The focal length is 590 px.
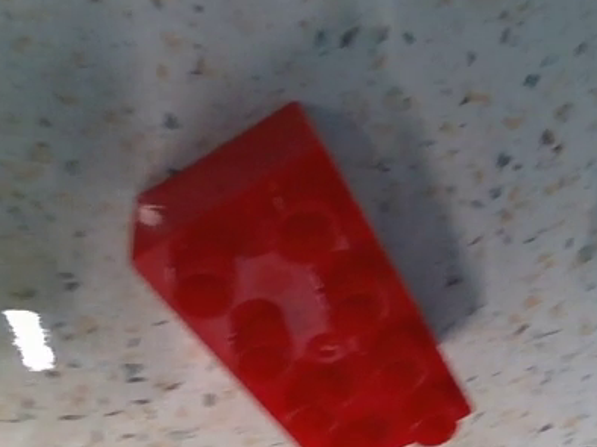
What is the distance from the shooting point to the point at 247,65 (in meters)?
0.090

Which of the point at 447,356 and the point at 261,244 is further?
the point at 447,356

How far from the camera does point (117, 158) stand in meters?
0.093

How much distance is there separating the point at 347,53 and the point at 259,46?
0.013 meters

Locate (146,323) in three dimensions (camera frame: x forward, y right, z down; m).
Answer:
(0.109, -0.029, 0.019)

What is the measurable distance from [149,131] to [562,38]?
0.219 ft

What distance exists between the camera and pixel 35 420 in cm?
11.6

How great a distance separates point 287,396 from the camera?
0.095 meters

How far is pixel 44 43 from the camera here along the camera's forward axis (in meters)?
0.083

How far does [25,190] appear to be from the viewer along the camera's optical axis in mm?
92

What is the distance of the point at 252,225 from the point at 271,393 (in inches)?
1.20

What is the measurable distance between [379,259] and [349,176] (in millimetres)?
18

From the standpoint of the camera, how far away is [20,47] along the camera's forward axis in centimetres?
8.3

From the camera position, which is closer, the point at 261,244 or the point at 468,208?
the point at 261,244

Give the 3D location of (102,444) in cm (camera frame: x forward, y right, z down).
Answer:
(12.2, -4.2, 4.8)

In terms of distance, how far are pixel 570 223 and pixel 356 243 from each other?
0.052 metres

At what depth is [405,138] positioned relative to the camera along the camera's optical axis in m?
0.100

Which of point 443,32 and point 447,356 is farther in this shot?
point 447,356

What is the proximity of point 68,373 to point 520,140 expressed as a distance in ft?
0.308

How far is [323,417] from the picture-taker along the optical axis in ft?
0.324

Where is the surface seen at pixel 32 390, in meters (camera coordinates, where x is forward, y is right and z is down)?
(0.112, -0.052, 0.033)
